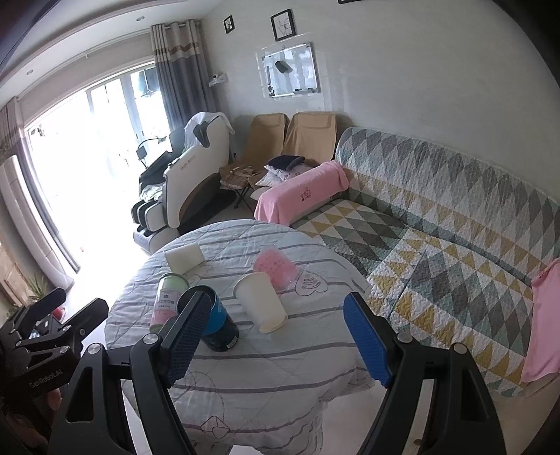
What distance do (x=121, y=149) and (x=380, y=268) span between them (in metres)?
3.01

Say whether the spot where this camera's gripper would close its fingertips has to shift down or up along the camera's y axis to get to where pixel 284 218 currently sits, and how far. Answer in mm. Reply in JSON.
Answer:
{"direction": "up", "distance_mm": 145}

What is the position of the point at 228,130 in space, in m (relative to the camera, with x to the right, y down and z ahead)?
(-0.509, -1.167, 2.064)

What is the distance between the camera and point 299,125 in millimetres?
1587

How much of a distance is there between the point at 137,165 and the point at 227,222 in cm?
253.2

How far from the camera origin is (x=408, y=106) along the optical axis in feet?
2.99

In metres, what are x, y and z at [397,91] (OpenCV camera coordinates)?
(0.722, -0.882, 0.904)

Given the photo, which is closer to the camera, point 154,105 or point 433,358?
point 433,358

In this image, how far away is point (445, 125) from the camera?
0.80 m

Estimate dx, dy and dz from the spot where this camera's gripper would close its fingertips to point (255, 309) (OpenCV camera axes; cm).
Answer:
(-3.5, 7.4, 20.4)

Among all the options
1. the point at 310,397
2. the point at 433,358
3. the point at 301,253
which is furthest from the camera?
the point at 301,253

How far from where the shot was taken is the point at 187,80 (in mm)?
1974

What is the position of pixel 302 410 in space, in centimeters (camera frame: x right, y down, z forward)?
(4.0, 25.7, 24.9)

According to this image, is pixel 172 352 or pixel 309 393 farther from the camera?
pixel 309 393

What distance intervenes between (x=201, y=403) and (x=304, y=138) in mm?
1742

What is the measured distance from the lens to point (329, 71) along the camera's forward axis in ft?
3.78

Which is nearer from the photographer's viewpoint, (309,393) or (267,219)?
(309,393)

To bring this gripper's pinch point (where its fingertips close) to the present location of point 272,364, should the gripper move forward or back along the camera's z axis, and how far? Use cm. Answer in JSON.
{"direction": "forward", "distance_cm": 16.8}

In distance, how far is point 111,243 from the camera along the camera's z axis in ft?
7.19

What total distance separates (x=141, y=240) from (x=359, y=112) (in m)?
2.16

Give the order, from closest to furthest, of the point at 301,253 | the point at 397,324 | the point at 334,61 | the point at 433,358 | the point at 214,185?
1. the point at 433,358
2. the point at 301,253
3. the point at 397,324
4. the point at 334,61
5. the point at 214,185

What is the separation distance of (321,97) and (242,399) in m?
1.75

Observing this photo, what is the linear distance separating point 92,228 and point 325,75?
3.24m

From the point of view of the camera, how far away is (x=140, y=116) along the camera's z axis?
205.0 cm

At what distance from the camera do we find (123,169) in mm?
2191

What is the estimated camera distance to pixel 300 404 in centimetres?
24.9

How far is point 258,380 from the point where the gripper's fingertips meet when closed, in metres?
0.23
